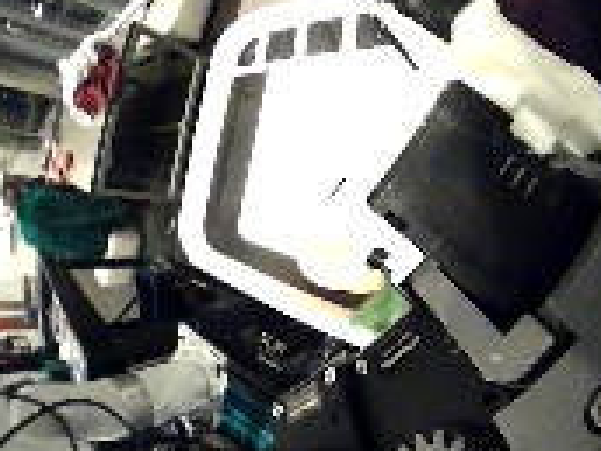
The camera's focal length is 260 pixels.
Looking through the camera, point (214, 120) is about 36.6 cm away.
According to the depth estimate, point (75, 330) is 48.6 cm from the camera.
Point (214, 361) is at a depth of 41.3 cm.
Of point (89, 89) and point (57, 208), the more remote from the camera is point (57, 208).
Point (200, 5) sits 142.5 cm from the camera.
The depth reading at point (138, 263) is 123.5 cm.
